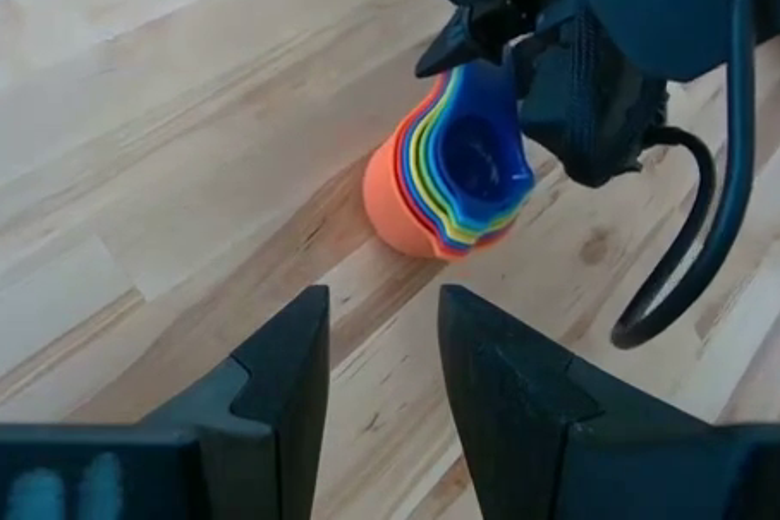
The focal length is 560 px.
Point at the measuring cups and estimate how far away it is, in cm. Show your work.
Position in the image: (449, 184)
Edges: (429, 95), (463, 256)
Size in pixels = sqrt((463 - 429)^2 + (256 - 95)^2) = 165 px
Actual size ≈ 8.9 cm
Depth = focal length * actual size / size in pixels = 560 * 8.9 / 165 = 30.2 cm
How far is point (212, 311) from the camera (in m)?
0.29
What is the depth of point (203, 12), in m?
0.34
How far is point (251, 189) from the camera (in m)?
0.32
